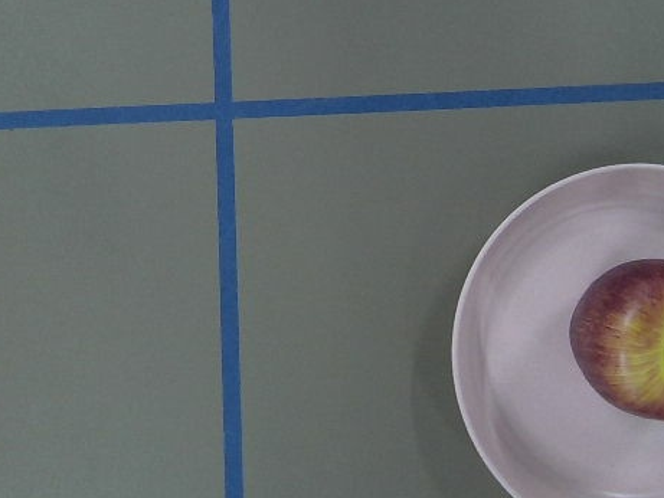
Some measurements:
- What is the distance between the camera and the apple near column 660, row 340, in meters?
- 0.300 meters
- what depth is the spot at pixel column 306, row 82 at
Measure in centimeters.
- 38.7 centimeters
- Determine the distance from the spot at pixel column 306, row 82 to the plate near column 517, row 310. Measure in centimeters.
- 17.8 centimeters
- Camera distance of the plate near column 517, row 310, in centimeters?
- 36.9 centimeters
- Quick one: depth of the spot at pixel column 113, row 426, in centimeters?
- 38.8 centimeters
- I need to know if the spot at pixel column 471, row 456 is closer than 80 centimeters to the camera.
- yep
